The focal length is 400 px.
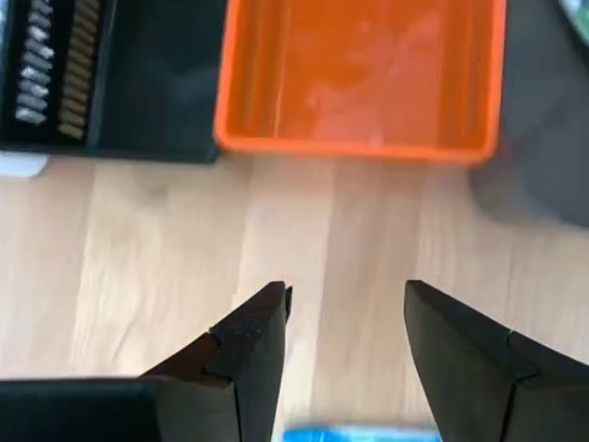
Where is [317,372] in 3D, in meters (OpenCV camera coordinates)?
(0.012, 0.080, 0.207)

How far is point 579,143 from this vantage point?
0.641 ft

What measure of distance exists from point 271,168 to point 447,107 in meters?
0.10

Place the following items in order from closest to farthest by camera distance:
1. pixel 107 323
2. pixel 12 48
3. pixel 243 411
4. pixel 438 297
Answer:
1. pixel 243 411
2. pixel 438 297
3. pixel 12 48
4. pixel 107 323

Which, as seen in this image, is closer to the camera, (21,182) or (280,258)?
(280,258)

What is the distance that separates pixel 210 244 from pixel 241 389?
16.5 centimetres

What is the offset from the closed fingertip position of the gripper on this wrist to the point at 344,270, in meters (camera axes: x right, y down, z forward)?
(0.013, 0.006, 0.101)

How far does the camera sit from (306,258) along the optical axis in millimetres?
213

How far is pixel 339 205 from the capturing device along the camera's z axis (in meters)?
0.21

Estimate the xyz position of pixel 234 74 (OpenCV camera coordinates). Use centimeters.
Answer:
(-2.6, -6.3, 17.3)

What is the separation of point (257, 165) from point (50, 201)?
0.415ft

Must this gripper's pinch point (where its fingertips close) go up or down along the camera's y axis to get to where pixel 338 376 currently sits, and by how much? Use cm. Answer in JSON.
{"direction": "down", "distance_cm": 6.1}

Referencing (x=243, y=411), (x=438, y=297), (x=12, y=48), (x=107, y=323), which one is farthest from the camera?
(x=107, y=323)

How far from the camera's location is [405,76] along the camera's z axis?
8.32 inches

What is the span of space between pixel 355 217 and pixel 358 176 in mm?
23

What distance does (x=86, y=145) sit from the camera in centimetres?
23.0

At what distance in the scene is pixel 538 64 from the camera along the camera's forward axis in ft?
0.66

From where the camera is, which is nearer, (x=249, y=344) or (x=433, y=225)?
(x=249, y=344)

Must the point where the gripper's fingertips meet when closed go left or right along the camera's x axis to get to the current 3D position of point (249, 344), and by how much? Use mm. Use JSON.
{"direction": "left", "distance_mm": 21}

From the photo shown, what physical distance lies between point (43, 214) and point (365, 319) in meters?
0.20

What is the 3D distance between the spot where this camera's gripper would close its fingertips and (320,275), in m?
0.10

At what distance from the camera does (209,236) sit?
222mm

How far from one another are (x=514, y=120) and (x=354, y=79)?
0.09 meters

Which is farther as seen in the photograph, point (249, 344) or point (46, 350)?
point (46, 350)

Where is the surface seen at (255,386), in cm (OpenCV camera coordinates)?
(-0.7, 2.9, 7.1)

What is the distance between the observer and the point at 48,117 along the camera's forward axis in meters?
0.21

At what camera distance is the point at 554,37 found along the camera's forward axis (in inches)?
7.93
